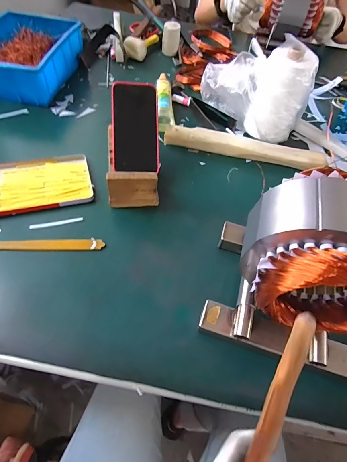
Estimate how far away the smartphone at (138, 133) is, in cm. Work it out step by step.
Edges: (132, 82), (135, 172)
Actual size parallel to the image plane ~ 15.9 cm
Size in the image = sqrt((135 - 132)**2 + (172 - 82)**2) = 90 px
Focal length ~ 270 px
Depth = focal length * actual size / size in the image = 270 * 15.9 / 90 = 47.7 cm
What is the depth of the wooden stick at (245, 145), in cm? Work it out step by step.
Edges: (164, 132), (327, 164)
Actual size parallel to the image plane ~ 34.1 cm
Size in the image = sqrt((327 - 164)**2 + (164 - 132)**2) = 166 px
Depth = focal length * actual size / size in the image = 270 * 34.1 / 166 = 55.5 cm
